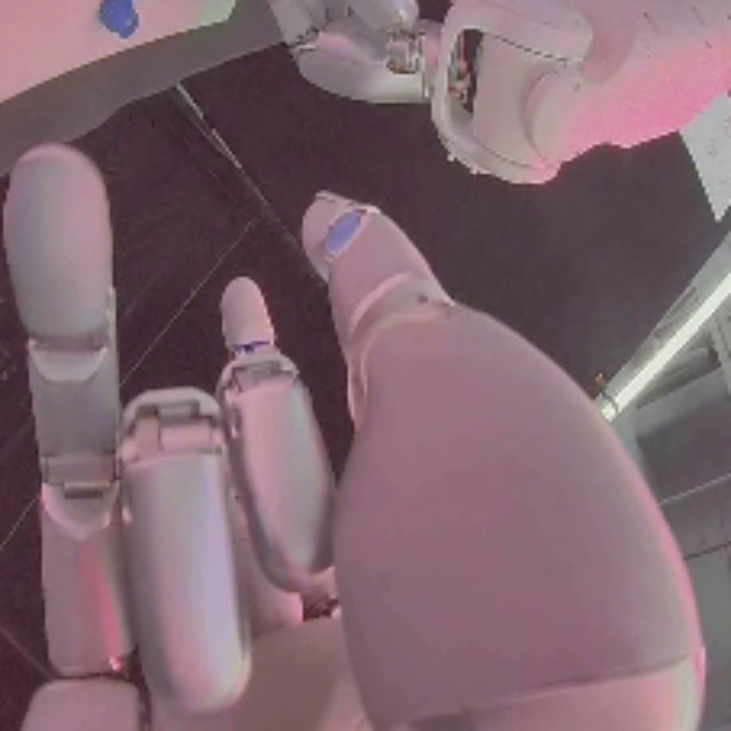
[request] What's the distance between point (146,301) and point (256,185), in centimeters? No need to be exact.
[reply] approximately 38cm
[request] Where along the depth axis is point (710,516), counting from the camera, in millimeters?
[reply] approximately 2332mm
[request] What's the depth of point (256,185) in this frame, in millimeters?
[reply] approximately 1004mm
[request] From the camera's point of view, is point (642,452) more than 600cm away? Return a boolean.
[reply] false
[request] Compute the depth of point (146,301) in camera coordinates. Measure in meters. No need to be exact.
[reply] approximately 0.77m
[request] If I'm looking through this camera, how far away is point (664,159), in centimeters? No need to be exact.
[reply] approximately 93cm
